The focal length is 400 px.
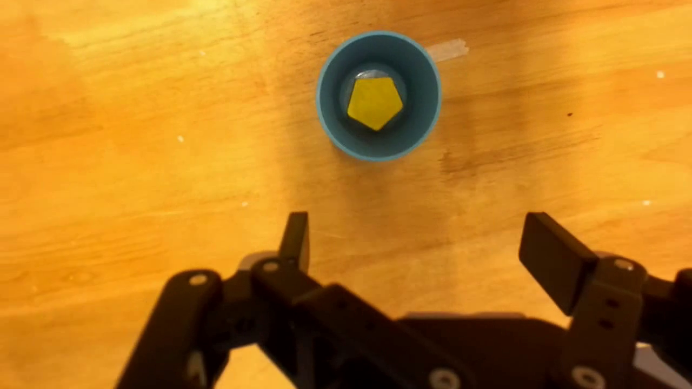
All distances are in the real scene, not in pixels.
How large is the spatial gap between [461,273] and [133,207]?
30.1 cm

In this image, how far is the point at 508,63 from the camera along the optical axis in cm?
31.8

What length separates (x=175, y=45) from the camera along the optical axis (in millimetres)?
324

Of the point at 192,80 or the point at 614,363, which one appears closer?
the point at 614,363

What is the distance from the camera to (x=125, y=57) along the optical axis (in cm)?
32.8

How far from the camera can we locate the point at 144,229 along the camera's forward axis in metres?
0.361

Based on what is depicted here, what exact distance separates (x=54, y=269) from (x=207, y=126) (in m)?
0.203

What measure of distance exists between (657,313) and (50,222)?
0.436 m

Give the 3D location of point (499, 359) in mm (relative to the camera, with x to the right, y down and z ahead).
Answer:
(32, 35, 84)

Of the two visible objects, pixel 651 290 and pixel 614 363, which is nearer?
pixel 614 363

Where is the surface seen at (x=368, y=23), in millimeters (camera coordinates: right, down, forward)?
(16, -138, 315)

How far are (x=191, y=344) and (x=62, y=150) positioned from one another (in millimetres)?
347

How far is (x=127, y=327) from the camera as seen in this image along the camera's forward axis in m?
0.382

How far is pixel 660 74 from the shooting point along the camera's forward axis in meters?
0.316

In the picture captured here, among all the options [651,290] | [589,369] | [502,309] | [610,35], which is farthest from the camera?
[502,309]

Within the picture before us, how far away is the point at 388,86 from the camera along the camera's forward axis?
31.4 centimetres

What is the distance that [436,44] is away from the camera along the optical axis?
1.039ft

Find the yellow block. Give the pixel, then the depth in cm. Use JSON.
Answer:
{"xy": [374, 102], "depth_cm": 31.9}
